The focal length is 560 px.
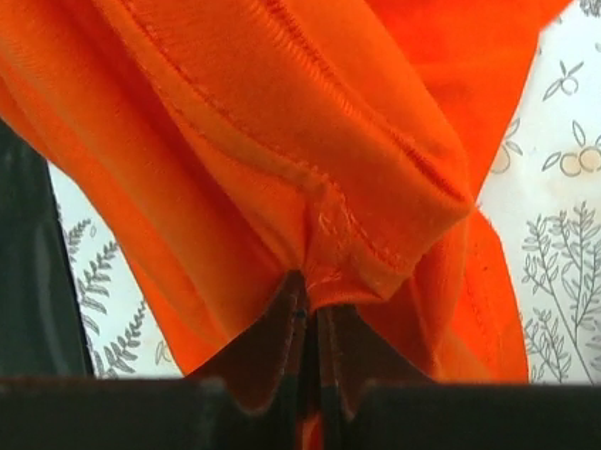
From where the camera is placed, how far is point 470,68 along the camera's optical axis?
0.212 metres

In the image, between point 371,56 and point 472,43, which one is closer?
point 371,56

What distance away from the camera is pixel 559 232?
0.707 feet

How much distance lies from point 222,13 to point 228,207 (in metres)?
0.049

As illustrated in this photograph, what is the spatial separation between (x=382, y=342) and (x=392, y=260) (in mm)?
33

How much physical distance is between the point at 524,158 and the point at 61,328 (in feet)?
0.719

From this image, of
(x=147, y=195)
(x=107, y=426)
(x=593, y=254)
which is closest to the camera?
(x=107, y=426)

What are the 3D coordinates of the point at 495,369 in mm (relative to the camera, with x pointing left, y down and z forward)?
(-72, 54, 206)

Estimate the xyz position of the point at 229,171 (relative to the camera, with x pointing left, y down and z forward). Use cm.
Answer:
(1.5, -1.2, 12.2)

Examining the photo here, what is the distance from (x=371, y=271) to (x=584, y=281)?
0.128 metres

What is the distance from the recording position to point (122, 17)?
0.327 feet

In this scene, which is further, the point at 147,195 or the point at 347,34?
the point at 147,195

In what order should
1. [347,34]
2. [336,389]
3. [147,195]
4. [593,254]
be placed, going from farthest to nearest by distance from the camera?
[593,254], [147,195], [347,34], [336,389]

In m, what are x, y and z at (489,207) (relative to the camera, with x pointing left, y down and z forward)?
(-0.076, -0.007, 0.223)

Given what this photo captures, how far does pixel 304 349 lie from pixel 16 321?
0.219 m

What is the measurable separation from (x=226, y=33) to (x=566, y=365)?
18.1cm

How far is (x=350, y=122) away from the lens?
11.2cm

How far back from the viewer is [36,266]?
0.886ft

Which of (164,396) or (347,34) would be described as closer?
(164,396)

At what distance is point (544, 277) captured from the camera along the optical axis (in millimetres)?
215

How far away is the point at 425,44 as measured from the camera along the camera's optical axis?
0.217 metres

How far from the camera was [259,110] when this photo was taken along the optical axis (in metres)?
0.111

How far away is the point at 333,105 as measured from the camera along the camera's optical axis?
0.111m
